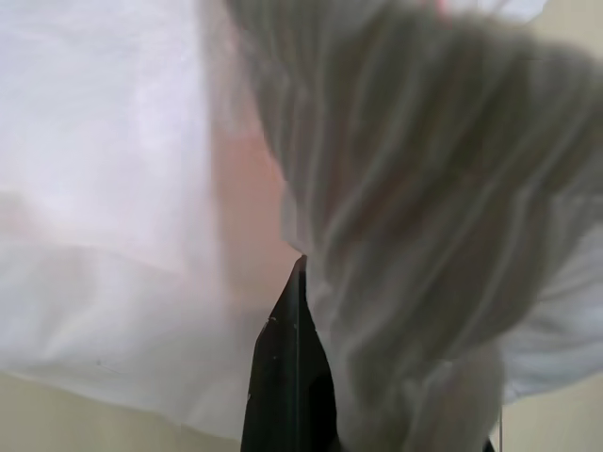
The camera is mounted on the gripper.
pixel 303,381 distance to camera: 0.061 meters
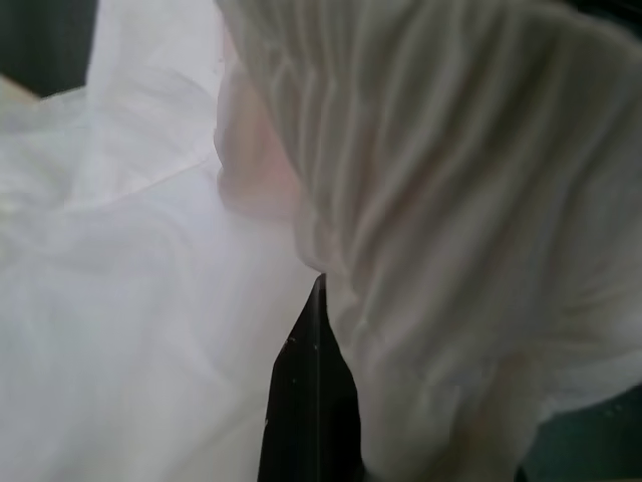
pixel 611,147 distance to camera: 0.050 meters
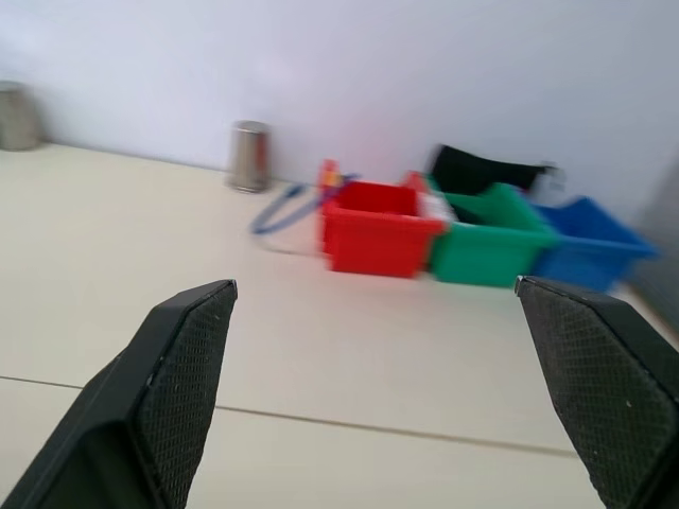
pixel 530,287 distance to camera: 0.098 meters
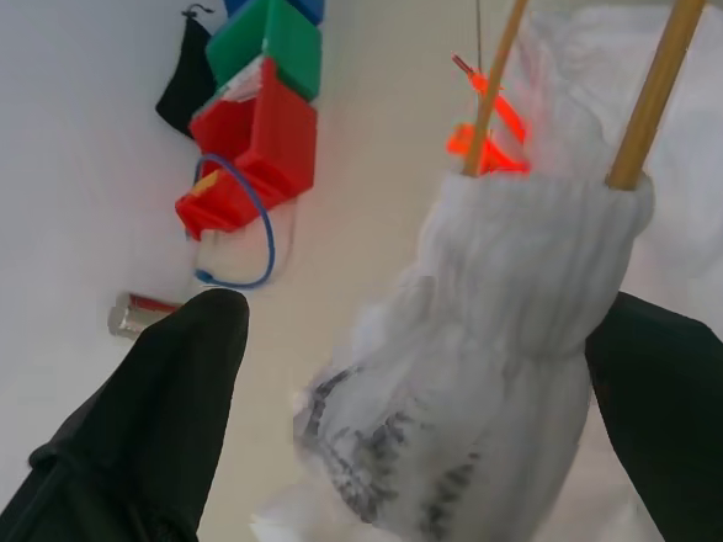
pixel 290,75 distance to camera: 0.512 meters
